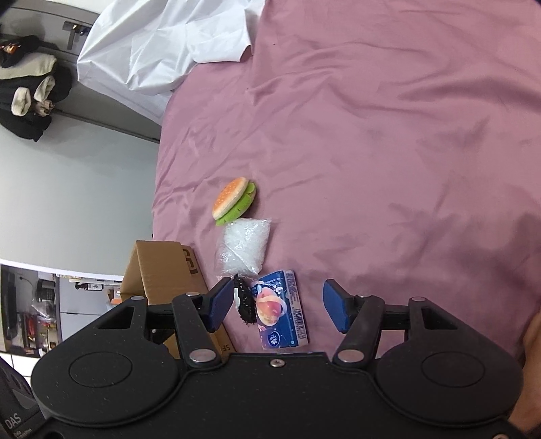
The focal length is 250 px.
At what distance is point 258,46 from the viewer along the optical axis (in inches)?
12.57

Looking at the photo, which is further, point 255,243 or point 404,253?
point 255,243

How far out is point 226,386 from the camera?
0.152 feet

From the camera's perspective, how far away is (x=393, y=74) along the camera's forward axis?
0.563ft

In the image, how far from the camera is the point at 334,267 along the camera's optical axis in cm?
20.0

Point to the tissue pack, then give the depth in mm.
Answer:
[279, 312], 211 mm

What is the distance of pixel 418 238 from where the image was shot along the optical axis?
15.2cm

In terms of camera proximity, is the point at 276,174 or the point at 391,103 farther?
the point at 276,174

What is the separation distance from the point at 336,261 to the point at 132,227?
1414 mm

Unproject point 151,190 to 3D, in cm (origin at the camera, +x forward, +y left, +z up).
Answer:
(144.6, 78.9, 20.4)

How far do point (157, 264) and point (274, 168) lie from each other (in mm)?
202

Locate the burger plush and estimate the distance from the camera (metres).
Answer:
(233, 201), 0.268 metres

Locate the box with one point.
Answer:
(162,267)

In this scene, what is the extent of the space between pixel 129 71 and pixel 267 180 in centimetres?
61.6

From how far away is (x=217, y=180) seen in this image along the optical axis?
338 mm

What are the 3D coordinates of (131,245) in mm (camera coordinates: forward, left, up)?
(1268, 833, -130)

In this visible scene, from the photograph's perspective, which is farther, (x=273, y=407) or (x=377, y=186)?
(x=377, y=186)

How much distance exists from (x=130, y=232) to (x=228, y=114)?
1.22 metres

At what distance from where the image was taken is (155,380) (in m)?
0.04

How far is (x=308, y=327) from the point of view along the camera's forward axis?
208 mm
